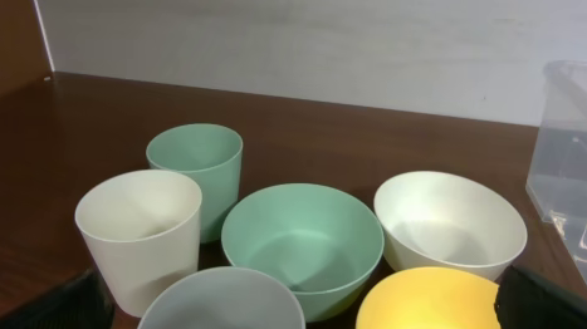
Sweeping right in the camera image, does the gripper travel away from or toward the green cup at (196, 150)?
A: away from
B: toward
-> A
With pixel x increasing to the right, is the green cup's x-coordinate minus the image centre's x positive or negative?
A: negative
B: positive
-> A
